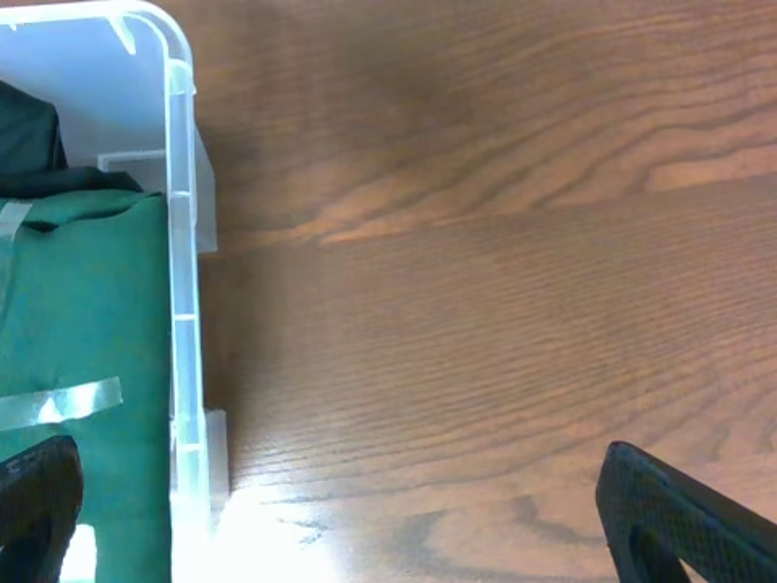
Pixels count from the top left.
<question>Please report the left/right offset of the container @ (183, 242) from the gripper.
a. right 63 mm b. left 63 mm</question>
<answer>b. left 63 mm</answer>
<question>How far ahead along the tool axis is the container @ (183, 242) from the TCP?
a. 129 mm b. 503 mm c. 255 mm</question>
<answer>a. 129 mm</answer>
